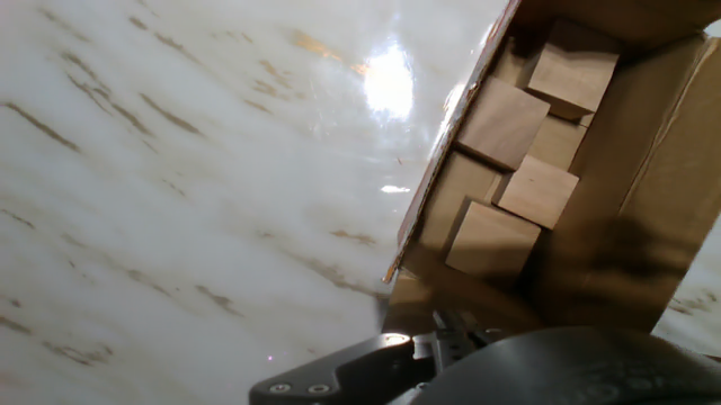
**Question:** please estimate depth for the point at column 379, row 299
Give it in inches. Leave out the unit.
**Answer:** 19.7

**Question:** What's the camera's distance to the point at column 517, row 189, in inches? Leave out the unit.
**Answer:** 16.9

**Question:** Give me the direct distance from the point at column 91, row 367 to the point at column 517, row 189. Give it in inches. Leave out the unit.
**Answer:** 18.1

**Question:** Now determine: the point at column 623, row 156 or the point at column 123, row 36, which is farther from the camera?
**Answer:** point at column 123, row 36

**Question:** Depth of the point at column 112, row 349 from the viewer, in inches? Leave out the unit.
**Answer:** 20.6

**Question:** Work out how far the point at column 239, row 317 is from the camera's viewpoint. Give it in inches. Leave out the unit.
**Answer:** 20.1

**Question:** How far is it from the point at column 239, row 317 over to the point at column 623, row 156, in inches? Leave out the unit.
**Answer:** 14.7

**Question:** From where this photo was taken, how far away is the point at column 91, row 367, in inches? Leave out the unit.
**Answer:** 20.8

